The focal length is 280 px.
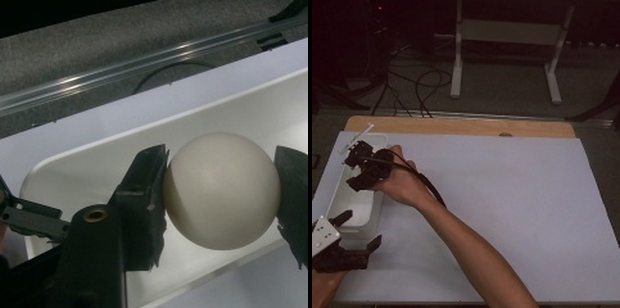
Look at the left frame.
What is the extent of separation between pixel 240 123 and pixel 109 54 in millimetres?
1106

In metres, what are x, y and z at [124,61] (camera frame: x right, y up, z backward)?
(-0.115, 0.384, -1.174)

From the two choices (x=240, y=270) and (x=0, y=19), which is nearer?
(x=240, y=270)

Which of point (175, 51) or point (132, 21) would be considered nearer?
point (175, 51)

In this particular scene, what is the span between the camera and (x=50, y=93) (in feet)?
3.848

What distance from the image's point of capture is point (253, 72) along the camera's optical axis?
0.299 m

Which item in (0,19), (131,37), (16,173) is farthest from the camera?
(131,37)

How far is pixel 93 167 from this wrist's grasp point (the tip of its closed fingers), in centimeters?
10.7

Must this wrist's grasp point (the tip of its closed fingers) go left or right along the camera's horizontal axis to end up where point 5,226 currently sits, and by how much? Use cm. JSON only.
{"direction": "left", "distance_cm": 10.9}

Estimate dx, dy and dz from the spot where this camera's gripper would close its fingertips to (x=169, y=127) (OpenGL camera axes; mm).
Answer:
(-13, 23, -72)

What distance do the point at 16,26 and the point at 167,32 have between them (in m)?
0.593

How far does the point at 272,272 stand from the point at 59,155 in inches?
7.16

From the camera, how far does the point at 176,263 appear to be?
8.90 inches

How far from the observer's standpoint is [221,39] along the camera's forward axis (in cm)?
115.3

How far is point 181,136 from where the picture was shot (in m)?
0.198

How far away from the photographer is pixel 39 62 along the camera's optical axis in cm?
124.3

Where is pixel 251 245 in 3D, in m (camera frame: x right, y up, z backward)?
(0.079, -0.075, -0.218)

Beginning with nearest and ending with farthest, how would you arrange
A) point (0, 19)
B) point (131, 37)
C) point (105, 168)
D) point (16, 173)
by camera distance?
1. point (105, 168)
2. point (16, 173)
3. point (0, 19)
4. point (131, 37)

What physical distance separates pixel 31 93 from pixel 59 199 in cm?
108.1

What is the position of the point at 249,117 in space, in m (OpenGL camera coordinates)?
(0.075, 0.029, -0.210)

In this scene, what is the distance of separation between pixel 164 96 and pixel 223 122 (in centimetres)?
11.3

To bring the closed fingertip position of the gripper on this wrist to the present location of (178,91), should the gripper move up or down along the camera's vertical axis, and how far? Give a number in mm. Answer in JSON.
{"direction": "up", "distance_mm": 74}

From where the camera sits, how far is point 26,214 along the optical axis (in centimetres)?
13.9

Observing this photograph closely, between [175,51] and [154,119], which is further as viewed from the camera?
[175,51]

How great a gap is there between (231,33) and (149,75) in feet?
1.296

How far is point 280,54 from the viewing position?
11.94 inches

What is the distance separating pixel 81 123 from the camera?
0.299 meters
